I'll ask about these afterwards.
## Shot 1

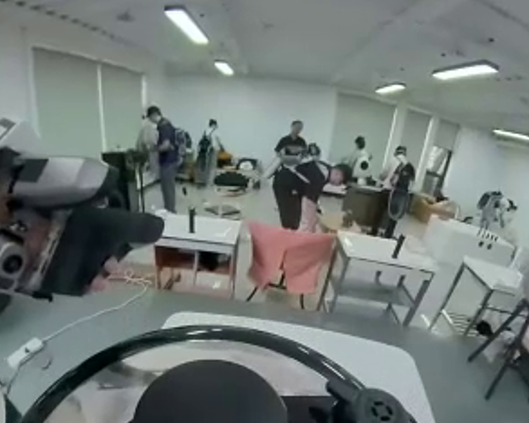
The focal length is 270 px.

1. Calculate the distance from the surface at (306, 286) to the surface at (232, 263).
0.78 m
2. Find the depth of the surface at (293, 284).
2.42 m
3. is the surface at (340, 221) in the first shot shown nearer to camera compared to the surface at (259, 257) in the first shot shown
no
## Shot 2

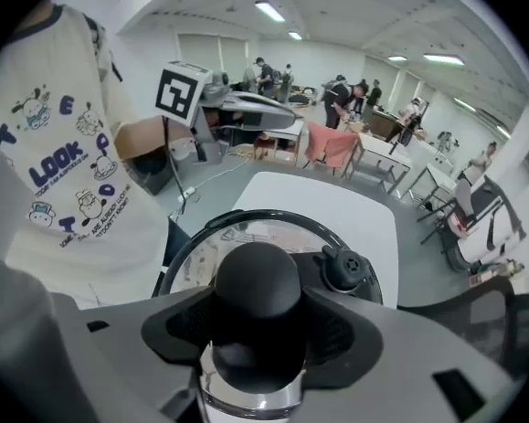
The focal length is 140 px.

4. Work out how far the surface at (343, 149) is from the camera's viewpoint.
1.78 m
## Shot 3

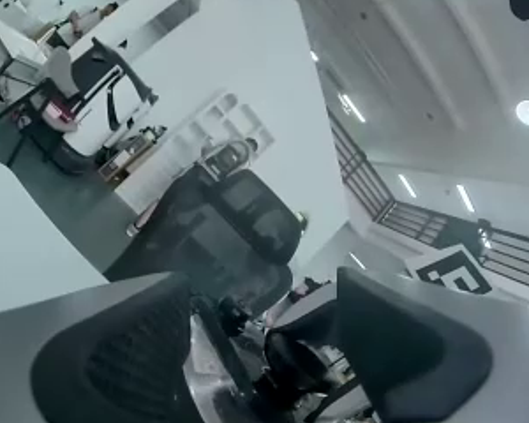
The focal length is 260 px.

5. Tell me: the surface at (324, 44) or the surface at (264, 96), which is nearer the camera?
the surface at (264, 96)
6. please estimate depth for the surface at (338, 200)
4.83 m
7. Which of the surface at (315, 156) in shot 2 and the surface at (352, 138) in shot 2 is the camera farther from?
the surface at (315, 156) in shot 2
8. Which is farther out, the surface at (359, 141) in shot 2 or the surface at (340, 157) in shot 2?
the surface at (340, 157) in shot 2
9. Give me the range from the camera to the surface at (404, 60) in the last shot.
6.38 m
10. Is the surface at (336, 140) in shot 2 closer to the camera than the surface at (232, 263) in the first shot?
yes
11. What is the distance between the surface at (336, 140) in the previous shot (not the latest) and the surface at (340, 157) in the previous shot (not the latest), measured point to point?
0.41 m
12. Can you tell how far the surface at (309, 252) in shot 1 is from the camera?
2.20 m
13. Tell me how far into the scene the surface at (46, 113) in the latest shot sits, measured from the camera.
1.55 m
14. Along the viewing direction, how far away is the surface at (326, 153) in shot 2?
1.92 m
